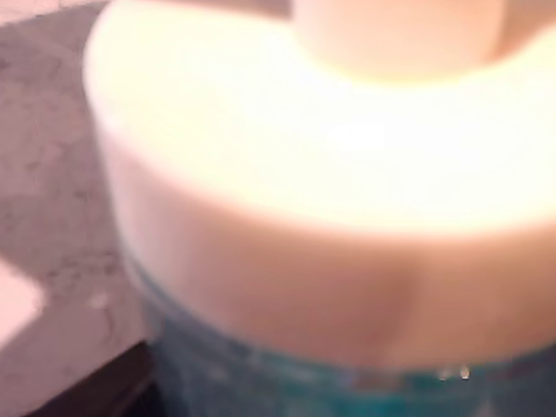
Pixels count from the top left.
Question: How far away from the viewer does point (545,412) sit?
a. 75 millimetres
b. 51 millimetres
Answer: a

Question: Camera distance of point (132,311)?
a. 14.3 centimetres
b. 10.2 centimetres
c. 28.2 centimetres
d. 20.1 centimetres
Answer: d

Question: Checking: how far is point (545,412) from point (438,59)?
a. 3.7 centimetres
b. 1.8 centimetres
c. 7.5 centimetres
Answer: a

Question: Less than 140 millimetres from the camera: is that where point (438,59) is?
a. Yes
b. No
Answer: a

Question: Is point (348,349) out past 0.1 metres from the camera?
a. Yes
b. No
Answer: b

